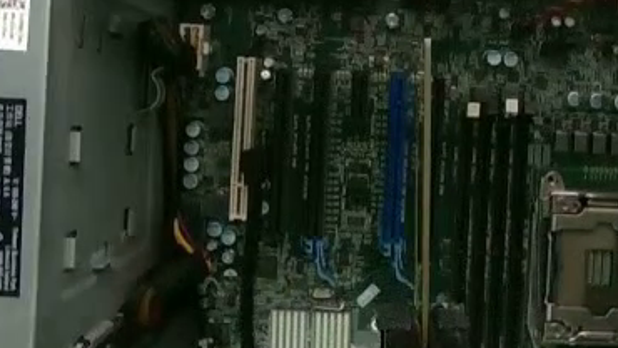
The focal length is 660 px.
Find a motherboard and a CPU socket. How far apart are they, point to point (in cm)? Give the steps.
Motherboard: at (471, 153), depth ≈ 36.1 cm
CPU socket: at (598, 253), depth ≈ 36.1 cm
Difference in the image plane ≈ 8.9 cm
Depth difference = 36.1 - 36.1 = 0.0 cm
Distance = √(difference in the image plane² + depth difference²) = √(8.9² + 0.0²) = 8.9 cm
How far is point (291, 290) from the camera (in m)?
0.359
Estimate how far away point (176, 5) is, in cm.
35.2
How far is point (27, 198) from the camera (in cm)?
21.3
